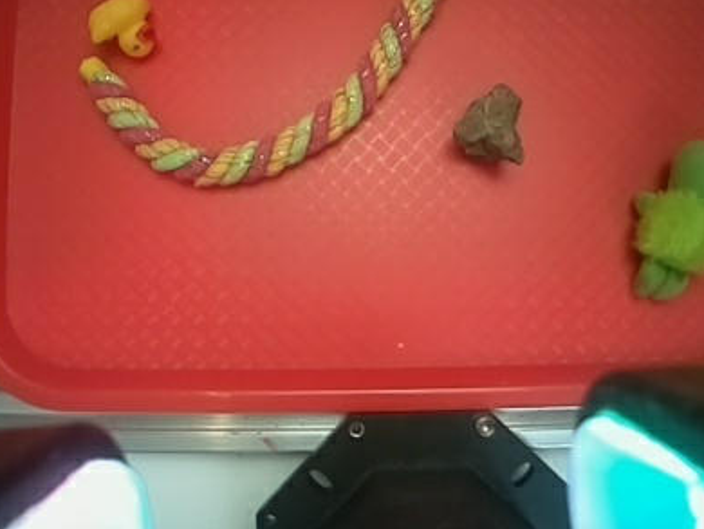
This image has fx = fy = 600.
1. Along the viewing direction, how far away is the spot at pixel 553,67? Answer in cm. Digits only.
29.0
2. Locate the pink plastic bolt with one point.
can't see any pink plastic bolt
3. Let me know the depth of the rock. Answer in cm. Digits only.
26.7
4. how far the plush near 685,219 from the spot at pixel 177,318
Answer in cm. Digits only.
23.8
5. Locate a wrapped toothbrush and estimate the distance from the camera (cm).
wrapped toothbrush not found
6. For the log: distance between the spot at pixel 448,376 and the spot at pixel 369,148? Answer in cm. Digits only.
11.3
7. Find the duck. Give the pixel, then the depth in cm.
123,24, 27.6 cm
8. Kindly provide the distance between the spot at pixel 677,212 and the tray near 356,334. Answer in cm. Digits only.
15.8
